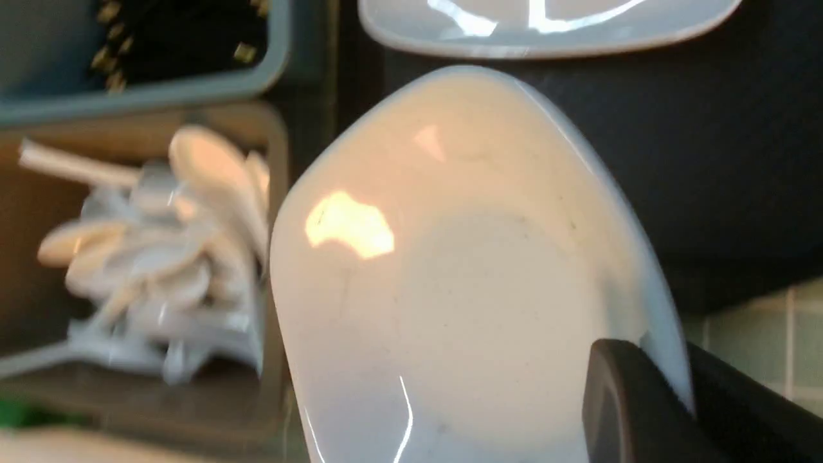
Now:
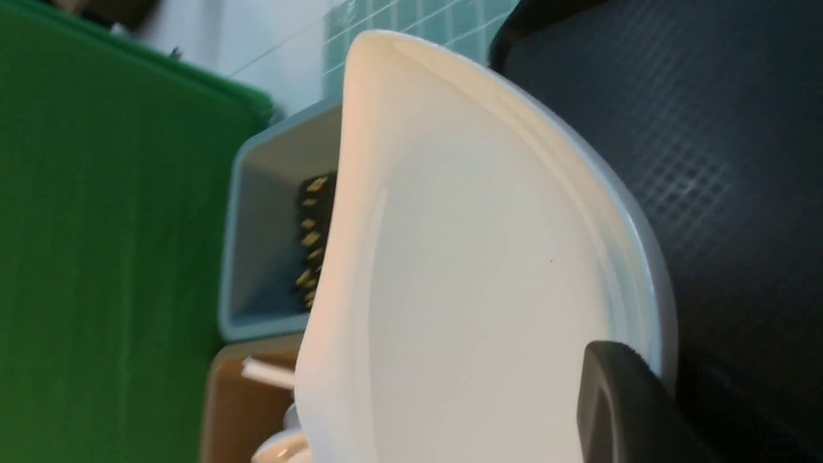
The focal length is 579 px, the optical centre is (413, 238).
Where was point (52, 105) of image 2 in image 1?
out of view
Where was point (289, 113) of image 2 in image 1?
out of view
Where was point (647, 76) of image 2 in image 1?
out of view
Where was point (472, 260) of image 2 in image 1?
out of view
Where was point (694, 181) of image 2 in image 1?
out of view
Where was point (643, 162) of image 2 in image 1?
out of view
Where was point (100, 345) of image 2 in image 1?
out of view
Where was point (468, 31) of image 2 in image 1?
out of view
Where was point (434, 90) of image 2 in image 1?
out of view
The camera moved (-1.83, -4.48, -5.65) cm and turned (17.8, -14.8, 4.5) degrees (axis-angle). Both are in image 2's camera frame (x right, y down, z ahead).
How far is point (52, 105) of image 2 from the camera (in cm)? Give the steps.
Match in image 1: out of view, so can't triangulate
Estimated depth ~ 52.8 cm
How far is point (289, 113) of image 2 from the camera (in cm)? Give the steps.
Match in image 1: out of view, so can't triangulate
Estimated depth ~ 81.9 cm
